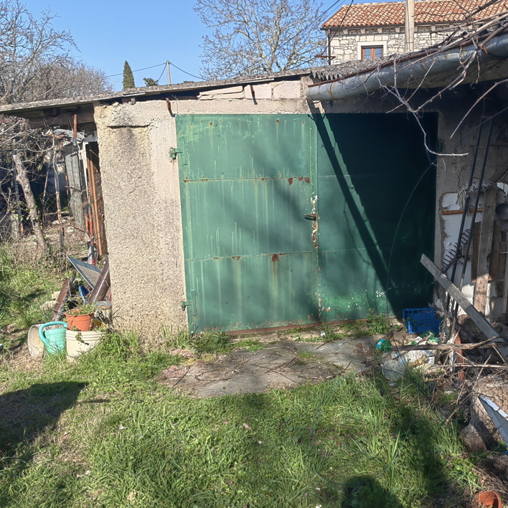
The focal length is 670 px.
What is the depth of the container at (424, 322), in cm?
629.0
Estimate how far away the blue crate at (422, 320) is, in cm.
629.0
